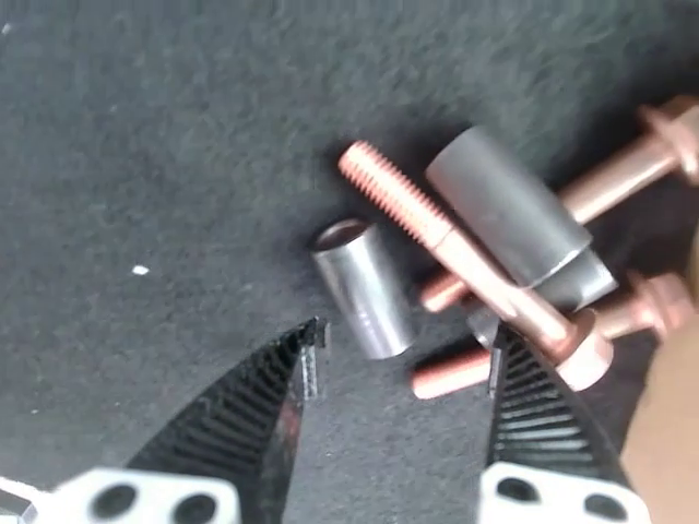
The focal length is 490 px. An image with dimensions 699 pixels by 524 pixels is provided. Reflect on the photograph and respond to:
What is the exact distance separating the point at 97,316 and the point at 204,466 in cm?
8.4

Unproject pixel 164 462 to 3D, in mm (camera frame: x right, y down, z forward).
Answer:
(-30, 35, 83)

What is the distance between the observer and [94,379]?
0.160 m

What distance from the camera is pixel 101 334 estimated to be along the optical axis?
0.499 ft

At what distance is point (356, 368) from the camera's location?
0.158m

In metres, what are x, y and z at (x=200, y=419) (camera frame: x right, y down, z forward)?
(-0.027, 0.031, 0.093)

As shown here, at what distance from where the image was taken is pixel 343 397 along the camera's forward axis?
0.164 meters

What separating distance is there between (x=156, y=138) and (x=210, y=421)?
0.070 m

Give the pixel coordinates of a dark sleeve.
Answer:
(497,202)

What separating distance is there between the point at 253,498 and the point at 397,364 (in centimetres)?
8.3

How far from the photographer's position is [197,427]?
91mm

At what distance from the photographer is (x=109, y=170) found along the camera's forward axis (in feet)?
0.415

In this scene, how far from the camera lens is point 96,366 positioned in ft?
0.518

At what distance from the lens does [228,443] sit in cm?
8.9

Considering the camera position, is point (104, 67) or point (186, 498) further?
point (104, 67)

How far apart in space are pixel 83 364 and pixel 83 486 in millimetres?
94

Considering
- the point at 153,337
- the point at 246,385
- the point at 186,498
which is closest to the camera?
the point at 186,498

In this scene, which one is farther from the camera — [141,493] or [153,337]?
[153,337]
